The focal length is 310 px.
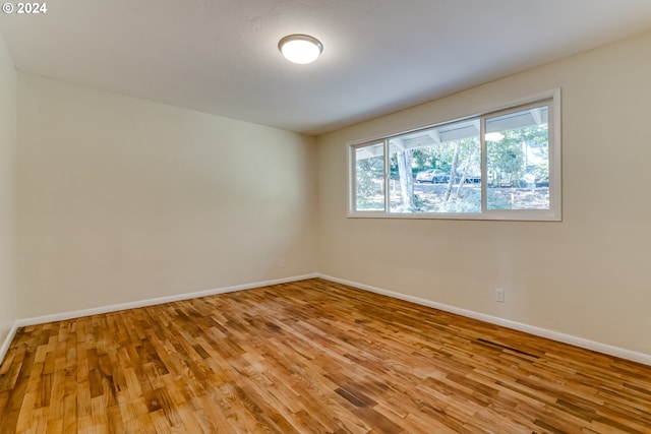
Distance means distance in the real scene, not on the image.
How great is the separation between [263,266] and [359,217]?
1673mm

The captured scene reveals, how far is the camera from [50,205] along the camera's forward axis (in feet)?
10.3

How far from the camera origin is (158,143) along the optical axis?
3.79 meters

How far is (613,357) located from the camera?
236 cm

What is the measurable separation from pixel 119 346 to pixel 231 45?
2664 mm

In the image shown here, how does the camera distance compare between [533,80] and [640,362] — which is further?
[533,80]

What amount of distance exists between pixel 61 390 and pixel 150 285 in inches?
74.9

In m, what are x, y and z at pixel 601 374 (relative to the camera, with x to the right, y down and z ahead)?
(1.90, 1.09, 2.11)

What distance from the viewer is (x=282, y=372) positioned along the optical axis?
2.16m

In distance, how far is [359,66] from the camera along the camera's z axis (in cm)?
282

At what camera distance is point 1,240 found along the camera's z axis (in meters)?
2.41

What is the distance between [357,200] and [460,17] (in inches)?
117

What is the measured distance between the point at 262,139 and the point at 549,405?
439 centimetres

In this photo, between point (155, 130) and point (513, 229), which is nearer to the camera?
point (513, 229)

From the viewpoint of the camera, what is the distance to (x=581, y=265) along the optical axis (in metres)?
2.58

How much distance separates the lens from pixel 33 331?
2.89 m

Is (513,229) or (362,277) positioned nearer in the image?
(513,229)

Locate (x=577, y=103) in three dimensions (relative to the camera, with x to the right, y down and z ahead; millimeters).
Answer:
(2126, -962, 2580)

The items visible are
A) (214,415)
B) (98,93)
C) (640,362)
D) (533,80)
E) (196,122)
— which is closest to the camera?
(214,415)

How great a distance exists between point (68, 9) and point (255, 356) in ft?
9.07

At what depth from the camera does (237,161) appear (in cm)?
448

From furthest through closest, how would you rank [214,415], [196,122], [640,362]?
[196,122] → [640,362] → [214,415]

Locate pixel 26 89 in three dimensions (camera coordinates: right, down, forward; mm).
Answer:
(-2942, -1253, 3012)
